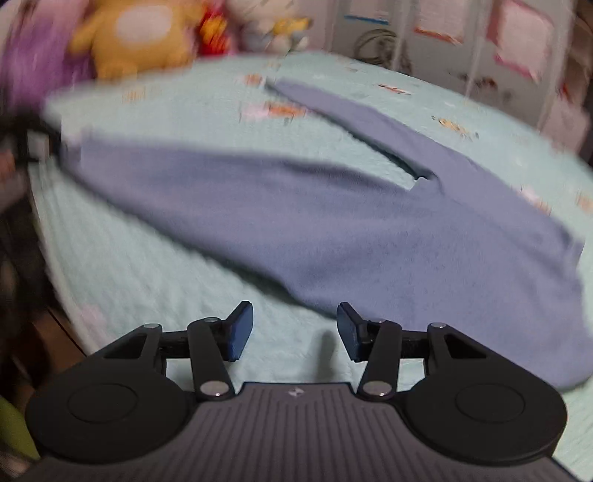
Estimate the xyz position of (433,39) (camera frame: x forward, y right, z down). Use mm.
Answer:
(1649, 1138, -1727)

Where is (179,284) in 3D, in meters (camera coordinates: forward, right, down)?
(0.183, -0.085, 0.029)

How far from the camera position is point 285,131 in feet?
1.289

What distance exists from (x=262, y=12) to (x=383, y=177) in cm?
143.9

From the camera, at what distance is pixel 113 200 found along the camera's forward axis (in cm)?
24.1

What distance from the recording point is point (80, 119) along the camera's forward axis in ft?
1.466

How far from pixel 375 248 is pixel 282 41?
1497mm

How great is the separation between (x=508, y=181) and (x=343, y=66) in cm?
99.6

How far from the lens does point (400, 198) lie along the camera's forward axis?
0.870 ft

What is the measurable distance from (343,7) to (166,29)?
6.702ft

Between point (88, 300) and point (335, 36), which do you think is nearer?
point (88, 300)

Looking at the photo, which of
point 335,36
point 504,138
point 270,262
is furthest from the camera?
point 335,36

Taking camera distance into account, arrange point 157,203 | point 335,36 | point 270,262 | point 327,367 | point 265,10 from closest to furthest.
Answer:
1. point 327,367
2. point 270,262
3. point 157,203
4. point 265,10
5. point 335,36

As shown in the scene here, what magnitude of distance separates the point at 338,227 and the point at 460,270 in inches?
4.47

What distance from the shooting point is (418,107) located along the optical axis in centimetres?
65.7

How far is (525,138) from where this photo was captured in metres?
0.742

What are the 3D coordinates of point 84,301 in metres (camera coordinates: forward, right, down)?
(0.159, -0.161, 0.044)

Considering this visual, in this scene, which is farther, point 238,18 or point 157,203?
point 238,18

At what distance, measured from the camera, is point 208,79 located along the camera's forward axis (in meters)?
0.683

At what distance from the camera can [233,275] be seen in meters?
0.195

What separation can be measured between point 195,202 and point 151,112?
365 mm

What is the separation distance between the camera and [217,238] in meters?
0.210

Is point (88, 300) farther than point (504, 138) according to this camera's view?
No
